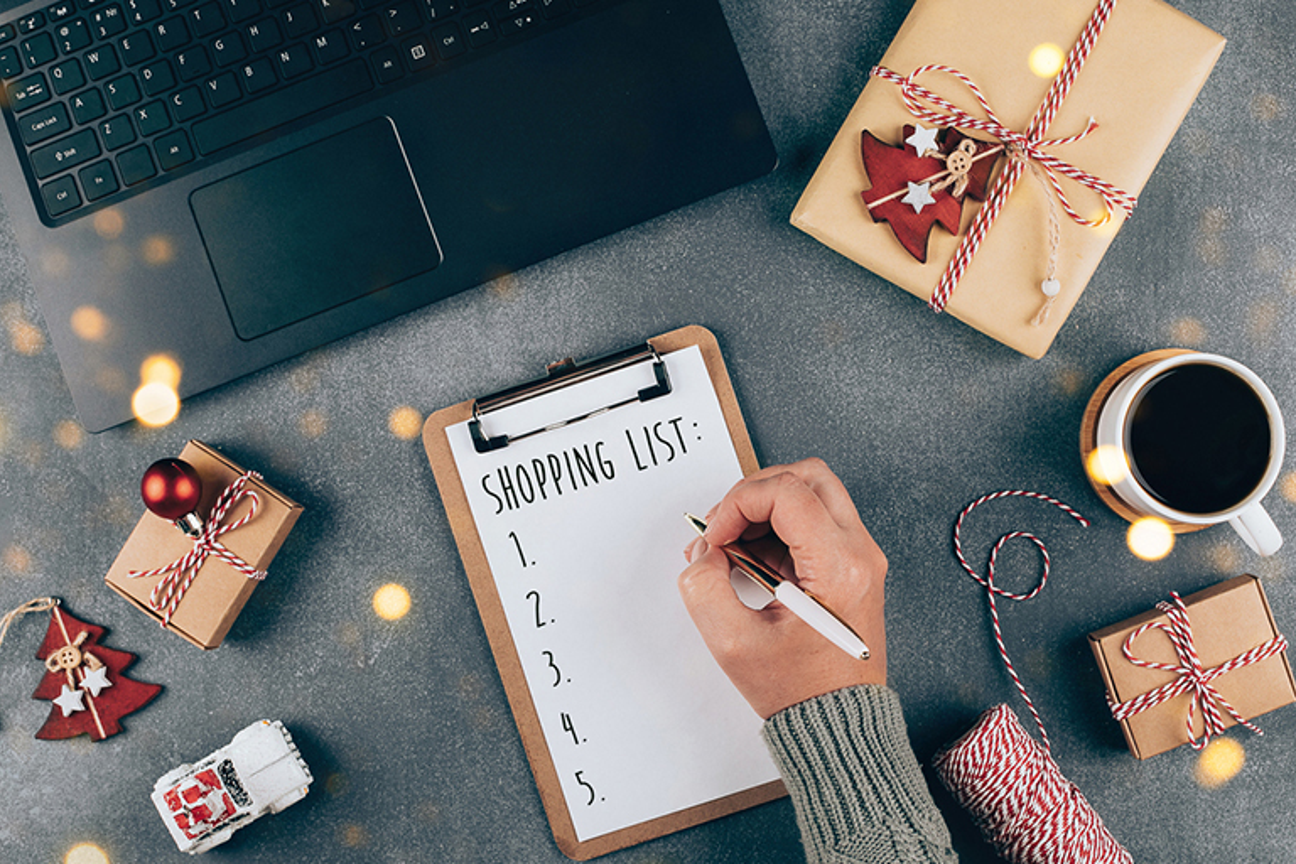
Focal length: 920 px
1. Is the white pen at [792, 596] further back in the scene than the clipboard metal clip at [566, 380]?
No
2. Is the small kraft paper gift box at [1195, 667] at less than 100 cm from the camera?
Yes
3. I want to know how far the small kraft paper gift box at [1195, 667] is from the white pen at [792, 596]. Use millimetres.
243
